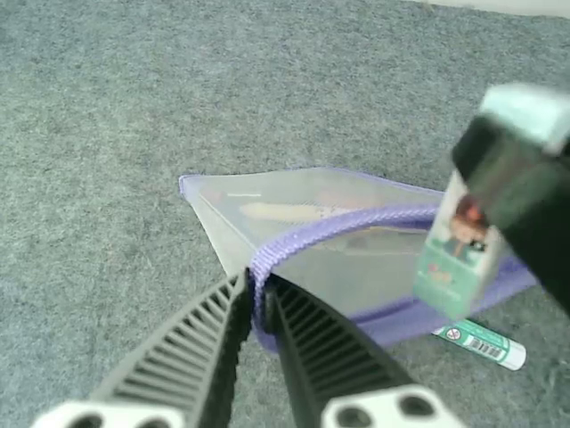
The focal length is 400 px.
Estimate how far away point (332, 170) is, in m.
0.340
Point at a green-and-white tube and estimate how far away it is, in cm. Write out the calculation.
Location: (481, 342)
Endpoints: (475, 353), (487, 328)
Apparent size = √((487 - 475)² + (353 - 328)²) = 28 px
Actual size ≈ 1.9 cm
Distance = focal length × actual size / apparent size = 400 × 1.9 / 28 = 27.1 cm
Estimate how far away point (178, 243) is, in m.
0.301
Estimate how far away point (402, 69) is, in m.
0.395
